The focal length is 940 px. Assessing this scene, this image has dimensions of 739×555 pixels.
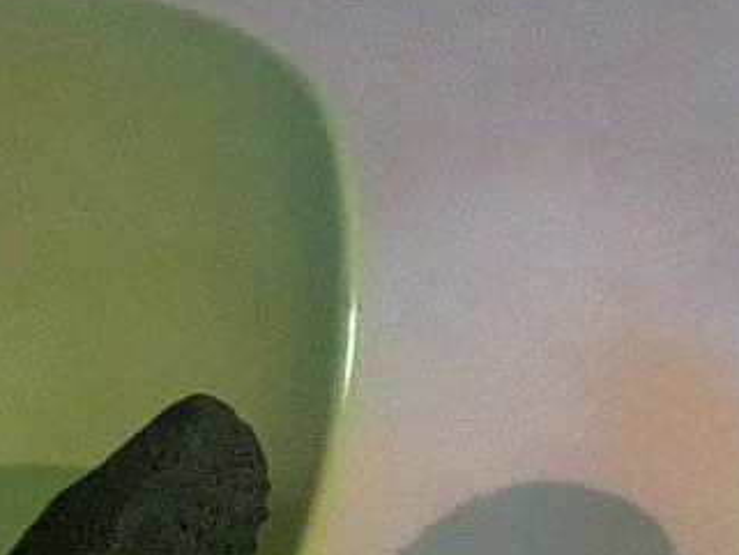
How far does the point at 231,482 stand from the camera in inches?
3.68

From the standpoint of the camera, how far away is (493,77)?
19.0 cm

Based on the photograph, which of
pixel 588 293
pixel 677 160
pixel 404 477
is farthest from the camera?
pixel 677 160

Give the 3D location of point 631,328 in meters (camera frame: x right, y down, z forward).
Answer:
(0.041, 0.008, 0.140)

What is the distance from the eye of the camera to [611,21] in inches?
8.05

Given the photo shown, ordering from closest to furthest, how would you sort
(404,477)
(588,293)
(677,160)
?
(404,477) → (588,293) → (677,160)

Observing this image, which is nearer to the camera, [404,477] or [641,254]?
[404,477]

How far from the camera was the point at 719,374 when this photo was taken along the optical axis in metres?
0.13

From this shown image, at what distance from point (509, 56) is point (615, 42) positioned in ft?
0.08

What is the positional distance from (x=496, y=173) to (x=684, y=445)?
0.06 metres

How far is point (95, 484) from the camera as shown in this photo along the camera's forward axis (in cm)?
7.9

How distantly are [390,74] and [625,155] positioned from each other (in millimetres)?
50

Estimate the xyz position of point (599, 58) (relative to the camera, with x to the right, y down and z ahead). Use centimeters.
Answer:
(4.8, -4.5, 19.4)

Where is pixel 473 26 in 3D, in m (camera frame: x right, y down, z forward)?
(0.023, -0.053, 0.204)

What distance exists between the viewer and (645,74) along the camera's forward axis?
190 mm

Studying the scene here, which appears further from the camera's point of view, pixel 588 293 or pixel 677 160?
pixel 677 160

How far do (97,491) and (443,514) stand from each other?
0.172 feet

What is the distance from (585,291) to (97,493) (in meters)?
0.09

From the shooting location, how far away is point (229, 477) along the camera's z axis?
0.09m

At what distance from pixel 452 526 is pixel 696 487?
34 millimetres

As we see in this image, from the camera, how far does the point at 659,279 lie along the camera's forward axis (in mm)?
147

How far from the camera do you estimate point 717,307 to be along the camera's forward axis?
0.14 m
